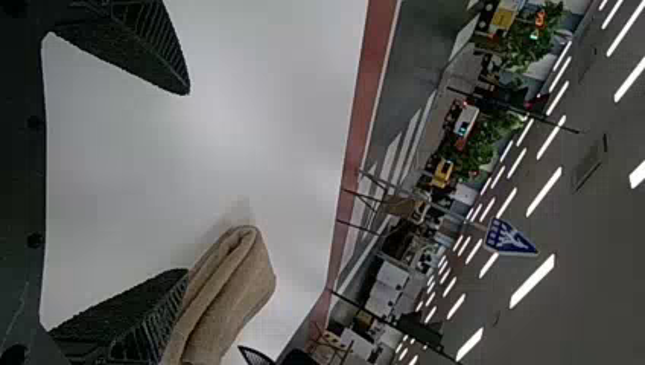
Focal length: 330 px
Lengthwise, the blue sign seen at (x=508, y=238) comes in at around 45.1 centimeters.
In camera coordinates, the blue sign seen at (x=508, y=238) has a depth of 319.4 centimeters.
